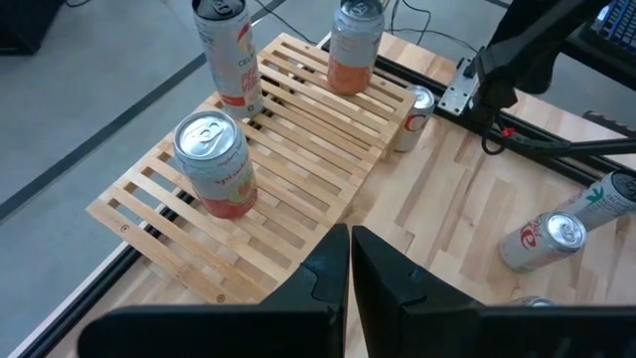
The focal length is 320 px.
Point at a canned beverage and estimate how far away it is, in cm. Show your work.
Location: (211, 142)
Endpoints: (189, 178), (247, 149)
Size in the image = √((247 − 189)² + (178 − 149)²) = 65 px
True size ≈ 5.8 cm
Distance = focal length × true size / size in the image = 320 × 5.8 / 65 = 28.6 cm
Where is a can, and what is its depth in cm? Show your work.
Location: (551, 238)
Endpoints: (501, 256), (583, 223)
Size in the image = √((583 − 501)² + (256 − 223)²) = 88 px
True size ≈ 12.9 cm
Distance = focal length × true size / size in the image = 320 × 12.9 / 88 = 46.9 cm
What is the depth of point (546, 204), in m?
0.600
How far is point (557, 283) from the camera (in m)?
0.526
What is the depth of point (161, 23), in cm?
207.7
